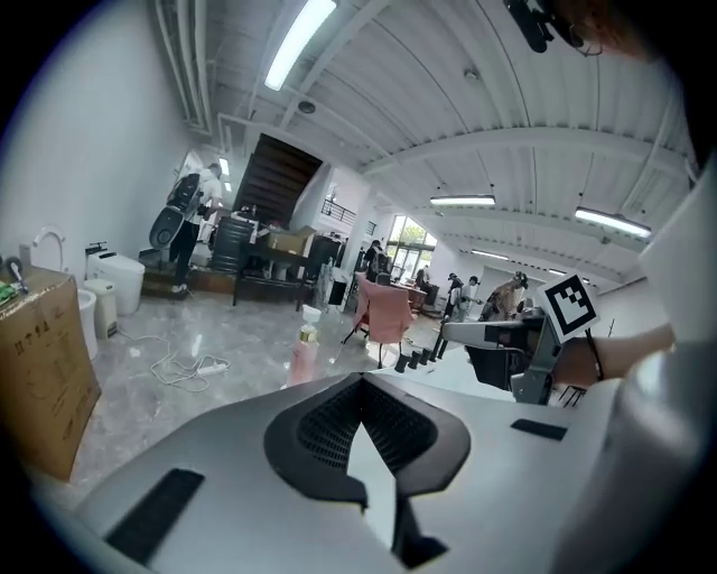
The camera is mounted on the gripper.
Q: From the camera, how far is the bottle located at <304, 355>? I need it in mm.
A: 379 millimetres
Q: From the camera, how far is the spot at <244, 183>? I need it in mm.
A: 3047 millimetres
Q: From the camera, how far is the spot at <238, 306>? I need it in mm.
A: 2001 millimetres
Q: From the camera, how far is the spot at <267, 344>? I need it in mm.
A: 1483 millimetres
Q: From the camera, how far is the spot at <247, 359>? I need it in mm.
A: 1187 millimetres
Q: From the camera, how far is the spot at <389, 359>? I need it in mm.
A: 1947 millimetres
